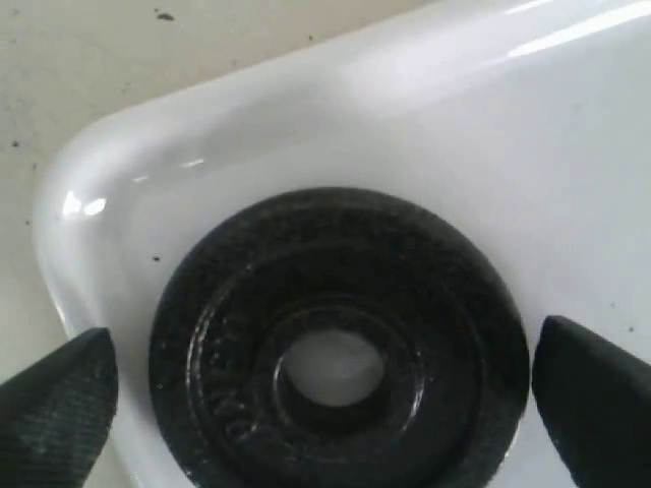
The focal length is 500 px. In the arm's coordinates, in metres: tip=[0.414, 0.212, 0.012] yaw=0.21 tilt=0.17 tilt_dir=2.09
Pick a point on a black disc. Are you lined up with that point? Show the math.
Black disc: pixel (360, 263)
Spot straight below the gripper: (323, 340)
Offset right in the picture ≈ 0.008 m
Offset up in the picture ≈ 0.024 m
Picture right, in the arm's axes = (cos(yaw), sin(yaw)) = (cos(0.21), sin(0.21)) = (0.978, 0.208)
Picture up, in the arm's axes = (-sin(yaw), cos(yaw)) = (-0.208, 0.978)
Move = offset right × picture right + offset up × picture up = 0.008 × (0.978, 0.208) + 0.024 × (-0.208, 0.978) = (0.003, 0.025) m
Goal = tip + move = (0.414, 0.212) + (0.003, 0.025) = (0.417, 0.237) m
Distance to move = √(0.003² + 0.025²) = 0.025 m
Lined up (within 0.02 m)? 0.025 ≥ 0.02, so no
